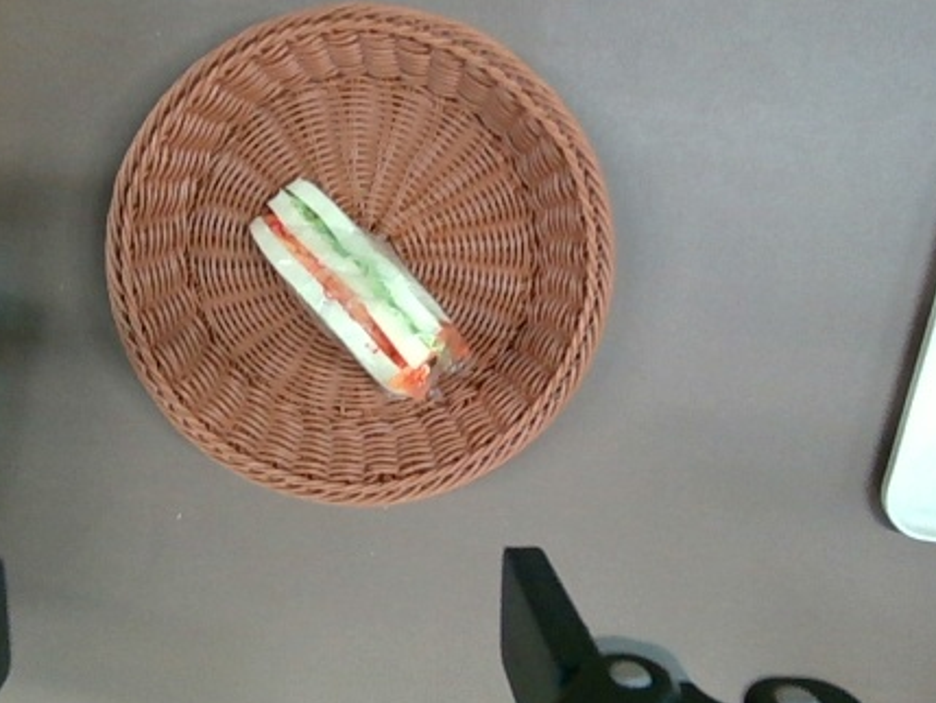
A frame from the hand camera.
If you need the shorter item, which of the woven basket located at x=439, y=140 or the sandwich should you not choose?
[a] the woven basket [b] the sandwich
[a] the woven basket

If claim one is that the sandwich is narrower than the woven basket located at x=439, y=140 and claim two is that the sandwich is wider than the woven basket located at x=439, y=140, which is accurate, claim one or claim two?
[a] claim two [b] claim one
[b] claim one

